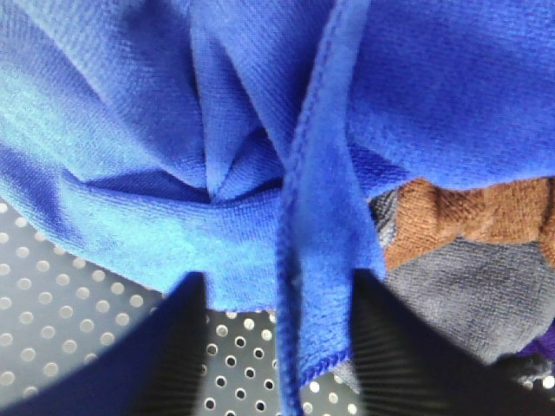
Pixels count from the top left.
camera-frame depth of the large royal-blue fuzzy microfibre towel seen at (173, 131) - 0.134 m
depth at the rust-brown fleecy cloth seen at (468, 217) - 0.144 m
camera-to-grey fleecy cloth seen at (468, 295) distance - 0.161 m
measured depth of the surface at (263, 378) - 0.201 m
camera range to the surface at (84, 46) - 0.109 m
